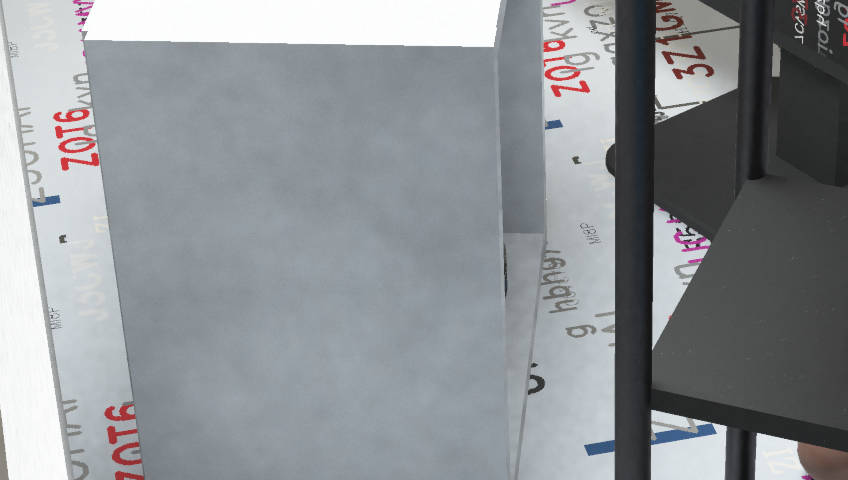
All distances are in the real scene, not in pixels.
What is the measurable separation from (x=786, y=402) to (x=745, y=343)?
0.045 meters

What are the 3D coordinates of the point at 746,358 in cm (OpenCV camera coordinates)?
(14.2, 5.2, 109.0)

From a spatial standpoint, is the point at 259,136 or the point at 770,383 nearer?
the point at 770,383

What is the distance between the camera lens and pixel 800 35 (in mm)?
1546

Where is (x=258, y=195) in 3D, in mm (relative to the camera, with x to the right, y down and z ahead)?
(-81, -22, 1217)

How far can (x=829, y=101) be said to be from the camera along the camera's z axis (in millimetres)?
1563

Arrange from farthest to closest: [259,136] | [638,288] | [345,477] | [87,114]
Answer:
[87,114]
[345,477]
[259,136]
[638,288]

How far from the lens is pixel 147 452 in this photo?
1.320m

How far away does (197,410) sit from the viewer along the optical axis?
130.0 cm

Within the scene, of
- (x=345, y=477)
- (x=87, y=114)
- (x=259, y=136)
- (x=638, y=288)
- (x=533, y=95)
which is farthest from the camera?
(x=87, y=114)

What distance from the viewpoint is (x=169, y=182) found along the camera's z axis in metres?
1.219

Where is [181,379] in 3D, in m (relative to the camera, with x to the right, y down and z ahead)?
(-0.126, 0.073, 1.289)

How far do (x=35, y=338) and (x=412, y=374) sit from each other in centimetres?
37.0

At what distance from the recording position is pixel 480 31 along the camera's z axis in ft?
3.830

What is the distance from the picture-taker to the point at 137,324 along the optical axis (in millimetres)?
1271

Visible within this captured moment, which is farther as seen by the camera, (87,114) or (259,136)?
(87,114)

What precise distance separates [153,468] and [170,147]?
8.13 inches

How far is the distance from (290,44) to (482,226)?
134 mm

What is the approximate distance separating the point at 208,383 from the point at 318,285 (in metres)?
0.090

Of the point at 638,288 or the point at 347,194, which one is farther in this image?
the point at 347,194

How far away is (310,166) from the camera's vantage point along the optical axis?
3.951 ft

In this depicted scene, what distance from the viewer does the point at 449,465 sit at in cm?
130.2

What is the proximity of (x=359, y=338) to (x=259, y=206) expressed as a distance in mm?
91
